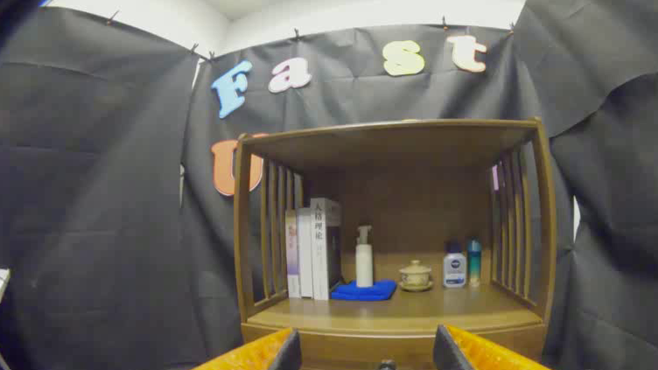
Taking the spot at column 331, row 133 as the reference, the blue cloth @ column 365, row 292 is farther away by 9.9 centimeters.
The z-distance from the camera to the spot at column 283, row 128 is 122.9 centimeters.
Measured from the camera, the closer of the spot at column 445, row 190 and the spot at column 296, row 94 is the spot at column 445, row 190.
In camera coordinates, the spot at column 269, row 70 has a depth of 137.4 centimeters.
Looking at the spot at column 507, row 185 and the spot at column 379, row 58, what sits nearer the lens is the spot at column 507, row 185.
